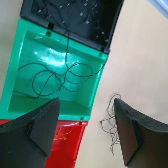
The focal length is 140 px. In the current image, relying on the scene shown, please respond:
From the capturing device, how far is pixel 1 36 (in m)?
0.215

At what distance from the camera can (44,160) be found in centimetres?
10.6

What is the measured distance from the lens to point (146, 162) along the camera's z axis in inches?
2.69

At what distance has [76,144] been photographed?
0.960ft

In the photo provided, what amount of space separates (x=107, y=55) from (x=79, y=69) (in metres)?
0.081

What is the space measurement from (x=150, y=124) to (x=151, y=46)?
1.357ft

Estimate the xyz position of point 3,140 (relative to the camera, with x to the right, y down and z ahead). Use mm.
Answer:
(-33, 23, 58)

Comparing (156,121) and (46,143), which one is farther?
(46,143)

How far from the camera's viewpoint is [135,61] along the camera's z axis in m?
0.396

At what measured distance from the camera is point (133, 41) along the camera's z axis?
37.2 cm

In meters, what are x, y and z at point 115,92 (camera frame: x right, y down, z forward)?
(0.087, 0.024, 0.380)

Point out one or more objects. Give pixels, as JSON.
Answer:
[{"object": "dark wire", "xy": [54, 78]}]

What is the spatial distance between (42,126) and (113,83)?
288 millimetres

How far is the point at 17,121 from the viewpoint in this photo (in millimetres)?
86

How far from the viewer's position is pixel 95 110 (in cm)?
35.6

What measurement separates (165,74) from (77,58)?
40.2cm

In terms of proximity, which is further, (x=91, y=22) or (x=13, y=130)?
(x=91, y=22)

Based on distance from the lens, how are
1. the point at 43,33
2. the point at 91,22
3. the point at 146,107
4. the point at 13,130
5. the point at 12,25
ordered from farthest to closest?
the point at 146,107
the point at 91,22
the point at 12,25
the point at 43,33
the point at 13,130
